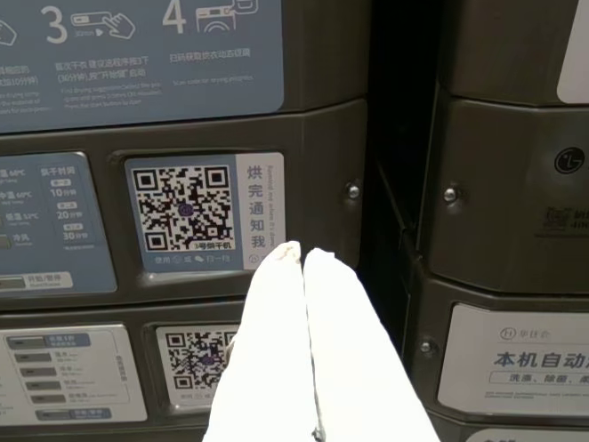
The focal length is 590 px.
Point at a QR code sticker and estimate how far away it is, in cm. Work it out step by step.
Location: (182, 191)
Edge pixels: (138, 212), (233, 206)
Size in pixels = sqrt((233 - 138)^2 + (212 - 206)^2) = 95 px
Real size ≈ 6.3 cm
Depth = focal length * real size / size in pixels = 590 * 6.3 / 95 = 39.1 cm
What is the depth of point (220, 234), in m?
0.40
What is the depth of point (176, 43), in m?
0.32
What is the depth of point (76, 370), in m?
0.47
